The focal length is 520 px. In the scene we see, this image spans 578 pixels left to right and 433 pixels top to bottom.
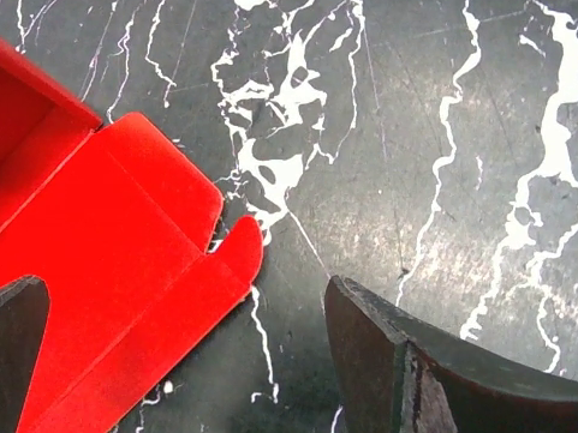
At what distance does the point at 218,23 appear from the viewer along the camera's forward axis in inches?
9.01

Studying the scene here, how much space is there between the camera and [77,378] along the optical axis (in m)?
0.204

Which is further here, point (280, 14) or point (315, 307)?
point (280, 14)

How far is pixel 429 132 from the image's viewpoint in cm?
20.9

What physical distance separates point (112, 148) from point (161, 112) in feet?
0.088

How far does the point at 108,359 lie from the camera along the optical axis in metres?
0.204

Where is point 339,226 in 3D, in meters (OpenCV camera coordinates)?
(0.018, 0.004, 0.206)

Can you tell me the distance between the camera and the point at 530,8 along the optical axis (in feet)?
0.701

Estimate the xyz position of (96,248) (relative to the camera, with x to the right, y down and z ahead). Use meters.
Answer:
(-0.083, 0.014, 0.214)

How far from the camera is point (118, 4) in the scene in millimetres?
237

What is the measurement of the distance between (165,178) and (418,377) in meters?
0.150

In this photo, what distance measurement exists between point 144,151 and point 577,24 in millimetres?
172

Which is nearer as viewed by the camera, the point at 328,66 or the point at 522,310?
the point at 522,310

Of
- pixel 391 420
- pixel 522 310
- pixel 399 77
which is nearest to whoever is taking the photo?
pixel 391 420

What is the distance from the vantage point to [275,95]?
8.63 inches

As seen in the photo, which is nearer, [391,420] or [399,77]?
[391,420]

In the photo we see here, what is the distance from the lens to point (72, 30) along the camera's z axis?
238 millimetres

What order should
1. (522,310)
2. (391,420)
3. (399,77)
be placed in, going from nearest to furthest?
(391,420)
(522,310)
(399,77)

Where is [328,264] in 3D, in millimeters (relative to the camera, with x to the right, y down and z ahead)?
(14, 19, 204)

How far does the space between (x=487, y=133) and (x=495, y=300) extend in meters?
0.061

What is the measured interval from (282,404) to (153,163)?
4.32 inches

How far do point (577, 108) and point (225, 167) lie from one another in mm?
131

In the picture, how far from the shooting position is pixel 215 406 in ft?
0.652
